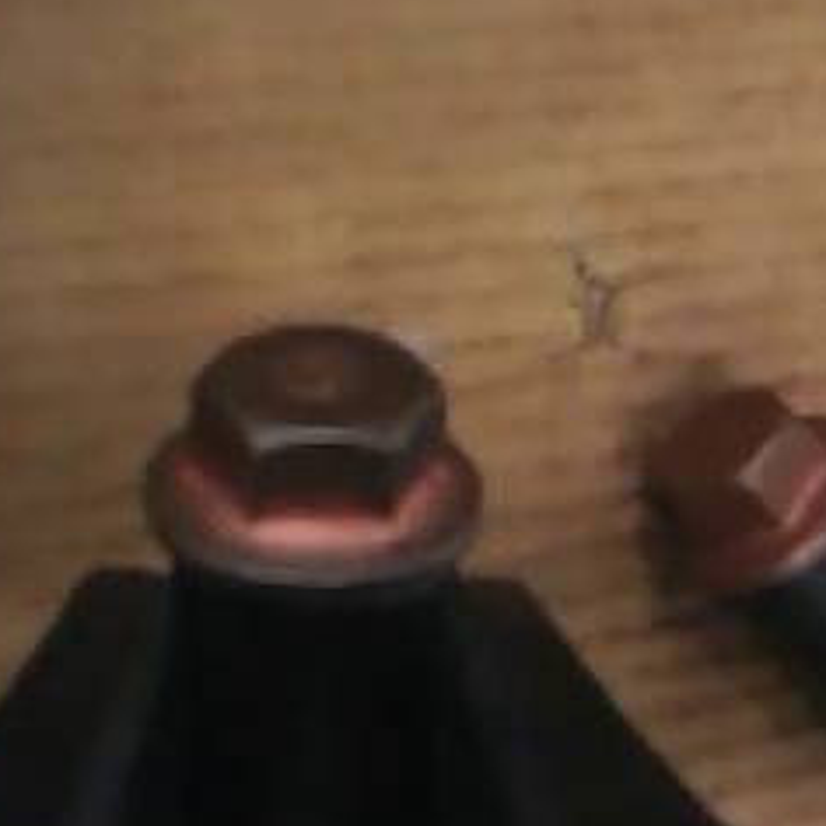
In this image, is the rusty bolt at (313, 467) narrower than 4 centimetres?
[A] Yes
[B] No
[A]
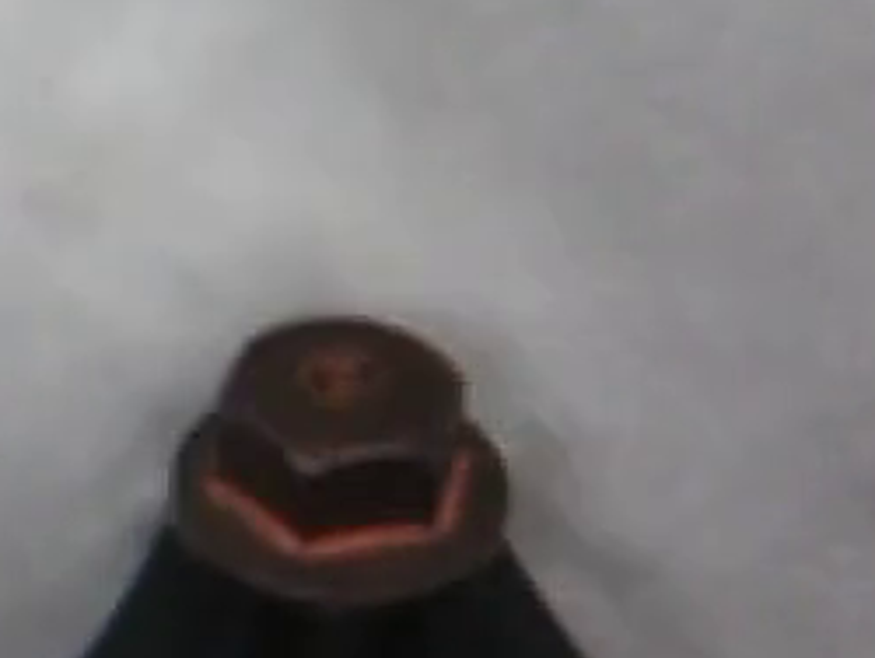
In this image, is the short copper-coloured bolt at (337, 481) narrower than 1 centimetre?
[A] No
[B] Yes
[A]
